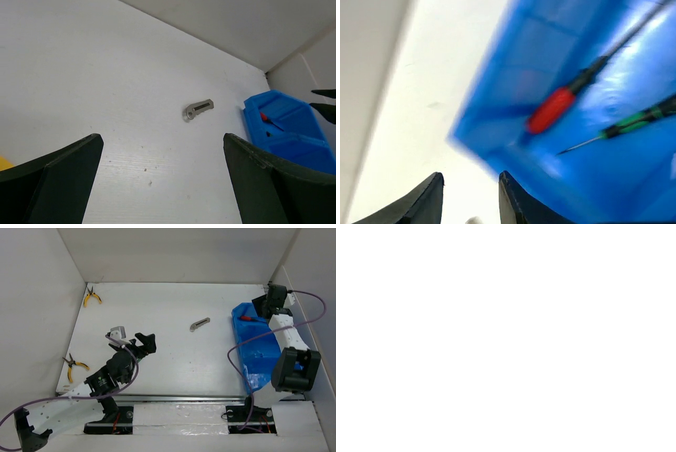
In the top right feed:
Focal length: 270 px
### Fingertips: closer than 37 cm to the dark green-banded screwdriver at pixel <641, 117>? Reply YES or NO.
YES

